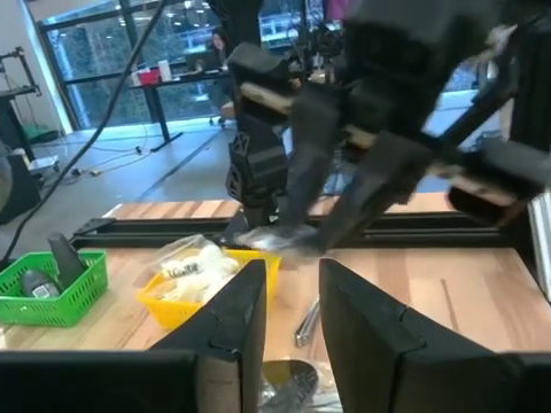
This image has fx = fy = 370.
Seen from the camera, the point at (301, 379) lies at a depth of 0.33 metres.
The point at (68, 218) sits 2.99 metres from the camera.
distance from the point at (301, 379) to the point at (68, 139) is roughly 5.58 metres
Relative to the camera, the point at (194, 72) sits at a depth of 3.93 metres.
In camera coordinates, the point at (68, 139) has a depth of 4.99 metres.
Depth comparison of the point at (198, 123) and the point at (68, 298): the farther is the point at (198, 123).
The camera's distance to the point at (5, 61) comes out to 3.69 metres.
